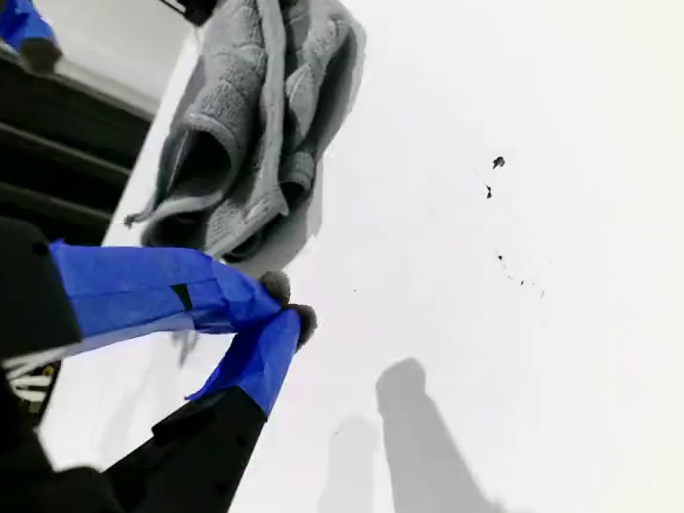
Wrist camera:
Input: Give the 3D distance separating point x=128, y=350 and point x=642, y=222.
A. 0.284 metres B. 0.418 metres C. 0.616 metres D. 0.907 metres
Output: B.
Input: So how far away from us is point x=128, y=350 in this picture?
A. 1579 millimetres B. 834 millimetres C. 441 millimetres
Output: C.
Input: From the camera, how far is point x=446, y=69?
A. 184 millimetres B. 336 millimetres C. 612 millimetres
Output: A.
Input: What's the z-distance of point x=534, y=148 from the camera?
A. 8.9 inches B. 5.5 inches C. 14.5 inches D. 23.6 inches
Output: B.
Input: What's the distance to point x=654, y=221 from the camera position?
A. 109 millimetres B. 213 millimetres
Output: A.
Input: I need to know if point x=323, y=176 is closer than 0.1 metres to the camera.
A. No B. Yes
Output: A.
